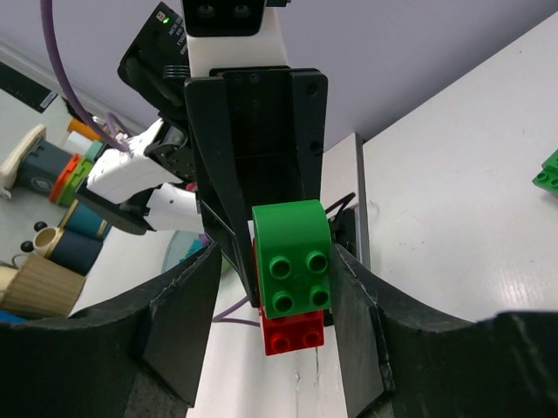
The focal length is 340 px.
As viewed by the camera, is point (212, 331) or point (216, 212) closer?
point (216, 212)

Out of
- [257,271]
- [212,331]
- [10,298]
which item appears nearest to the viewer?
[257,271]

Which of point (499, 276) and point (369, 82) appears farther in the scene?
point (369, 82)

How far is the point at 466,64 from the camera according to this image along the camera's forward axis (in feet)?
1.90

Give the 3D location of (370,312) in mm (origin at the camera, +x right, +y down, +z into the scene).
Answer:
(19, 23, 75)

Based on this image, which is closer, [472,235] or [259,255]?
[259,255]

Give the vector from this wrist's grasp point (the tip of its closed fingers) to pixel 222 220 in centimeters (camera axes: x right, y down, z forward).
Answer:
(-3.2, -1.1, 5.4)

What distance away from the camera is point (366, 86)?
635 millimetres

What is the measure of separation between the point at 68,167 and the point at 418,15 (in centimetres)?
240.7

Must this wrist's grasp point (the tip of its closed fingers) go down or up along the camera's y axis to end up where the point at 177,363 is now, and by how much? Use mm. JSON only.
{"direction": "down", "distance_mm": 24}

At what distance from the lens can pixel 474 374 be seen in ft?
0.13

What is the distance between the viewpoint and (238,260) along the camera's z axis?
0.20m

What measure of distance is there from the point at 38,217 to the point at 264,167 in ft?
8.22

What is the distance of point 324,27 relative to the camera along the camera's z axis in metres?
0.56

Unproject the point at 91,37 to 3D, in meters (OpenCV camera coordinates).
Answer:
(-0.338, -0.298, 0.591)

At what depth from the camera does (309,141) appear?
0.20 m

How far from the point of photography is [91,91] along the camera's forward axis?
2.217 feet

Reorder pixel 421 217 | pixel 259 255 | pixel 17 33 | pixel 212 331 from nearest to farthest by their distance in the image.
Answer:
pixel 259 255
pixel 421 217
pixel 17 33
pixel 212 331

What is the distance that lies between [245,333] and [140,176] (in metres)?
0.42

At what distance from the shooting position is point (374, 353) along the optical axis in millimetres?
68

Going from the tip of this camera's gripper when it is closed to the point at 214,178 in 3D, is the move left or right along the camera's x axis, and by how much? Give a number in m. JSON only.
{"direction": "left", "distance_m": 0.033}

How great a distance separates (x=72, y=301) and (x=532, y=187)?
2.22m

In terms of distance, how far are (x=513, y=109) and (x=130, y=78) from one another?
461 millimetres

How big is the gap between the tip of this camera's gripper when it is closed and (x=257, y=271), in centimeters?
3.0

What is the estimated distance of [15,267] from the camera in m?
1.91

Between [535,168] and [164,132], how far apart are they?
0.41m

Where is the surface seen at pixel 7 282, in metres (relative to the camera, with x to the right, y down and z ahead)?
(-1.419, 0.384, 1.725)
